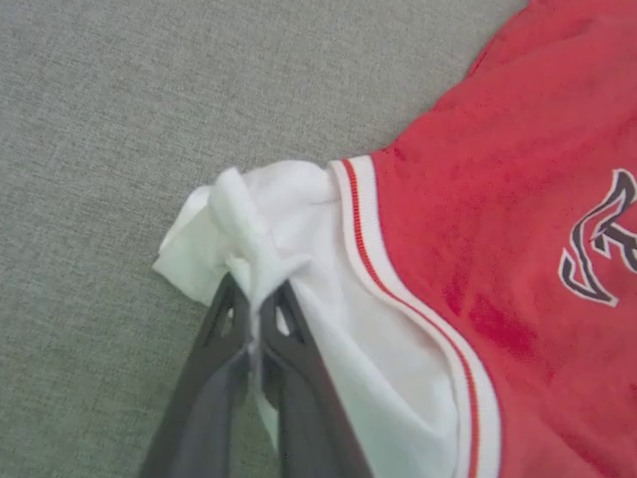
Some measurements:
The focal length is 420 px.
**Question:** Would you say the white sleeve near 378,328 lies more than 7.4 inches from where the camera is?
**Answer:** No.

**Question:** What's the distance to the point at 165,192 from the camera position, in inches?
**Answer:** 5.3 inches.

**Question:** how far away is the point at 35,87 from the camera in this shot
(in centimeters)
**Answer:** 13.1 centimeters.

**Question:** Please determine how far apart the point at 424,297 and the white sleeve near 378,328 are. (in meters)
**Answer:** 0.026 meters.

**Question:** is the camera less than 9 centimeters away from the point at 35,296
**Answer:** No.

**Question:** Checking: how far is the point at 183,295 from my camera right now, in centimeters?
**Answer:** 12.7 centimeters.

